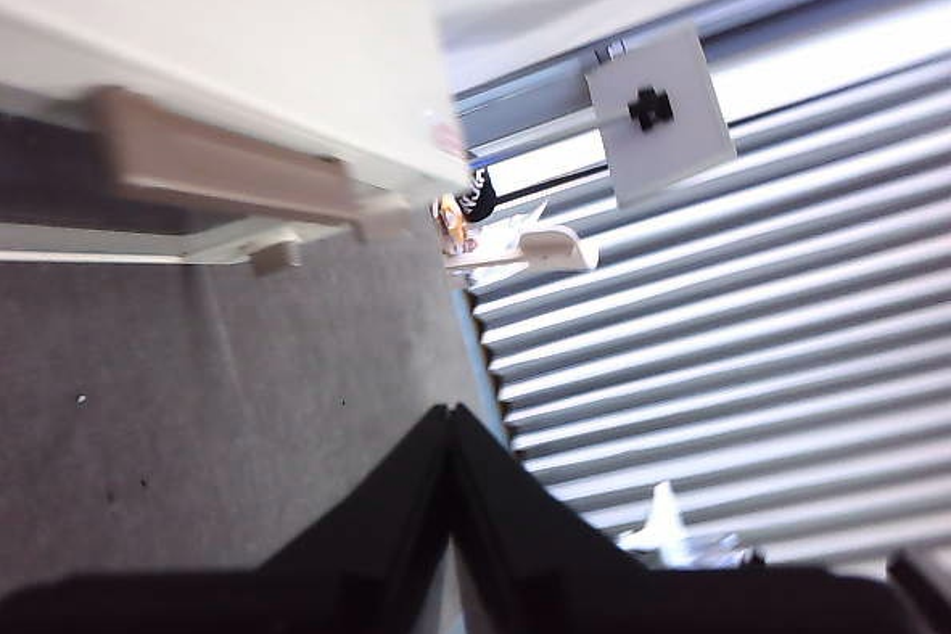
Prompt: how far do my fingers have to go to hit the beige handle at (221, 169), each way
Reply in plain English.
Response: Move the gripper 0.070m left, 0.025m up and 0.115m forward.

